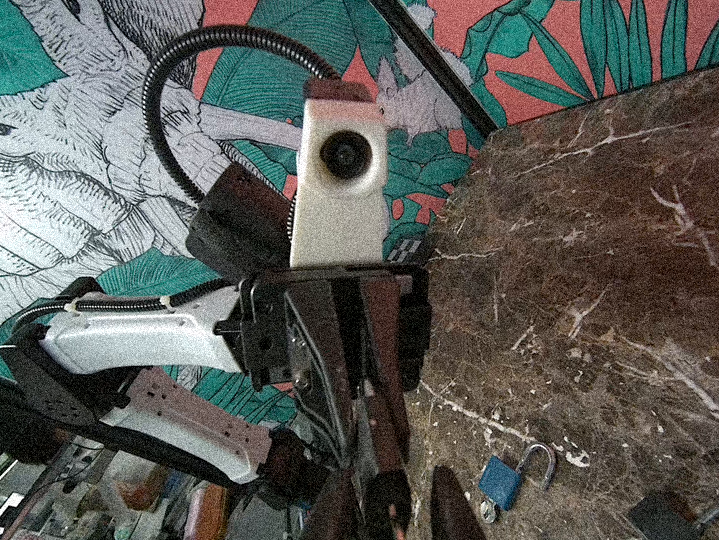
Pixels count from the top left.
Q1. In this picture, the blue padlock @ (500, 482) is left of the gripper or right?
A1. right

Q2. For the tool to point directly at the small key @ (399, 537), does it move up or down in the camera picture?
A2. down

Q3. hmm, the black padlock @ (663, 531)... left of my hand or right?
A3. right

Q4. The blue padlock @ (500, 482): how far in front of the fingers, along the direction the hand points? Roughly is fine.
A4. about 16 cm

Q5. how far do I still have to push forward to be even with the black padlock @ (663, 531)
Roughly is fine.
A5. about 7 cm

